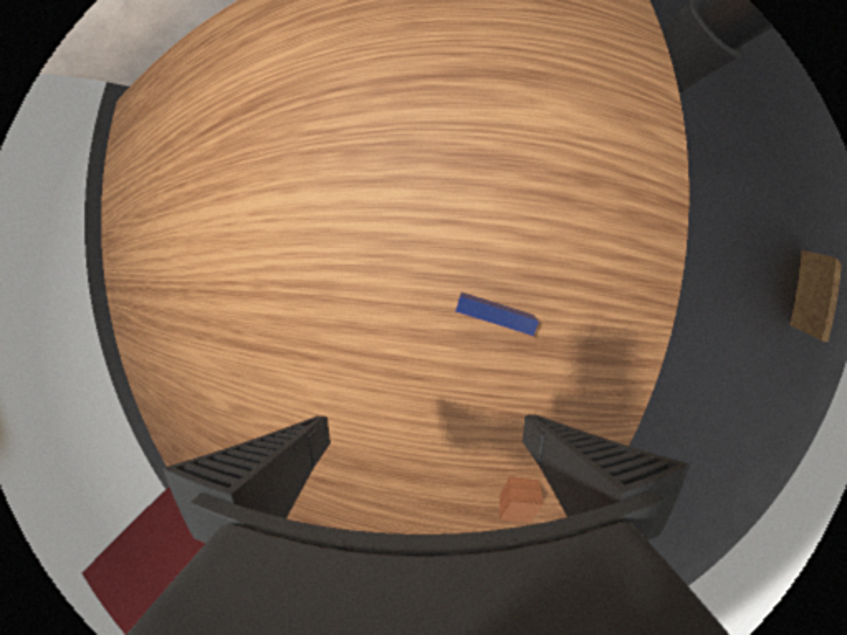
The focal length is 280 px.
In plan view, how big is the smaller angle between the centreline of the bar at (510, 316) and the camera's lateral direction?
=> about 15 deg
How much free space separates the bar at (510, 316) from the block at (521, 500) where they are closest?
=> about 17.6 cm
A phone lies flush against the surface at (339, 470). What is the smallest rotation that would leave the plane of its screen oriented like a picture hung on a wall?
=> about 90 deg
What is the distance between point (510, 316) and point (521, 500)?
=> about 19.8 cm
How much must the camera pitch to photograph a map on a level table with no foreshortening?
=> about 19 deg
